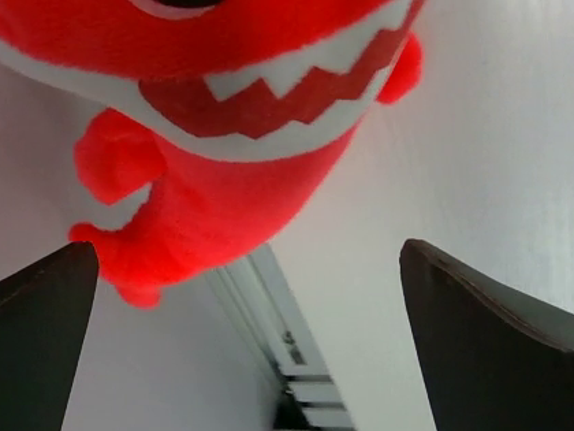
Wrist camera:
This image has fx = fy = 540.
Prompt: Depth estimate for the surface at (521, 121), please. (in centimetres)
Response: about 19.2 centimetres

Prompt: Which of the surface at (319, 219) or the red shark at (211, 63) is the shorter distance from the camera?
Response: the red shark at (211, 63)

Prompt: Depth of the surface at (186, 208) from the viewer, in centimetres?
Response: about 17.9 centimetres

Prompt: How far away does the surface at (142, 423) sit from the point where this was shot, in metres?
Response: about 0.273 metres

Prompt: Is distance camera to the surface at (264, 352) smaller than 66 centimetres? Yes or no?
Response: yes

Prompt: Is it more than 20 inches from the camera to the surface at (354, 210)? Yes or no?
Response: no

